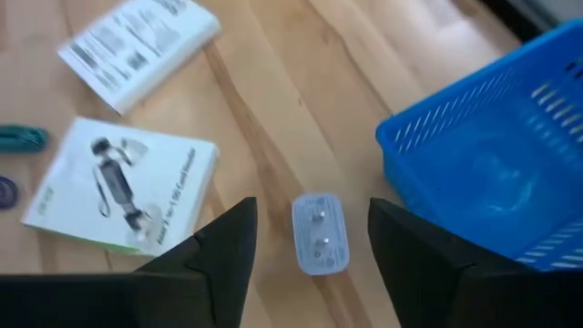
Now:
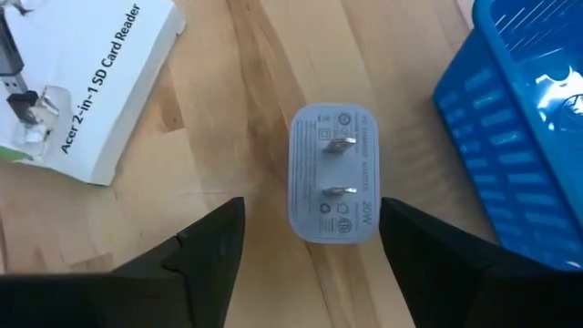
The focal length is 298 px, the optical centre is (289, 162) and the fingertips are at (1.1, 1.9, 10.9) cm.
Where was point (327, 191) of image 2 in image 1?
[318, 242]
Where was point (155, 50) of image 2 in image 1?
[206, 173]
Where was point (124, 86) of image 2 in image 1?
[190, 198]
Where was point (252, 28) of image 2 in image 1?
[262, 147]
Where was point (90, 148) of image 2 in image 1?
[175, 239]
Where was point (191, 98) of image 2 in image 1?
[229, 198]
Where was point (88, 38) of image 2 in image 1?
[167, 172]
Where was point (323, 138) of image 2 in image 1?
[311, 213]
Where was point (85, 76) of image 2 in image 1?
[167, 196]
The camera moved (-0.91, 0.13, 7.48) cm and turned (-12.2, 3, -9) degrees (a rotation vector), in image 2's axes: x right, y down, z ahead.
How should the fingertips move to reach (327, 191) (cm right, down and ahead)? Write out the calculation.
Same point in image 1: (318, 242)
Lens distortion: small
With the camera's turn undone = (318, 242) rotated by (12.2, -3, 9) degrees = (294, 179)
Shift in x = 294 - 327 = -33 px
Pixels from centre = 294 - 289 = 5 px
Depth = (focal length * move right - pixels from centre * move ahead) / shift = (298 * (-0.91) - 5 * 7.48) / (-33) = (-271.18 - 37.4) / (-33) = -308.58 / (-33) = 9.4 cm
Right of the camera = (x - centre x) * depth / focal length = (327 - 289) * 9.4 / 298 = 1.2 cm
Down from the camera = (y - centre y) * depth / focal length = (191 - 162) * 9.4 / 298 = 0.9 cm
From the fingertips = (right, down, depth) - fingertips = (1.2, 0.9, 9.4) - (1.1, 1.9, 10.9) = (0.1, -1.0, -1.5) cm
Between the fingers? maybe
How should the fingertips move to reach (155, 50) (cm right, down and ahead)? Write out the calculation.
Same point in image 1: (206, 173)
Lens distortion: small
With the camera's turn undone = (206, 173) rotated by (12.2, -3, 9) degrees = (191, 94)
Shift in y = 94 - 50 = 44 px
Pixels from centre = 94 - 162 = -68 px
Depth = (focal length * move down - pixels from centre * move ahead) / shift = (298 * 0.13 - (-68) * 7.48) / 44 = (38.74 - (-508.64)) / 44 = 547.38 / 44 = 12.4 cm
Right of the camera = (x - centre x) * depth / focal length = (155 - 289) * 12.4 / 298 = -5.6 cm
Down from the camera = (y - centre y) * depth / focal length = (50 - 162) * 12.4 / 298 = -4.7 cm
From the fingertips = (right, down, depth) - fingertips = (-5.6, -4.7, 12.4) - (1.1, 1.9, 10.9) = (-6.7, -6.6, 1.5) cm
Between the fingers? no
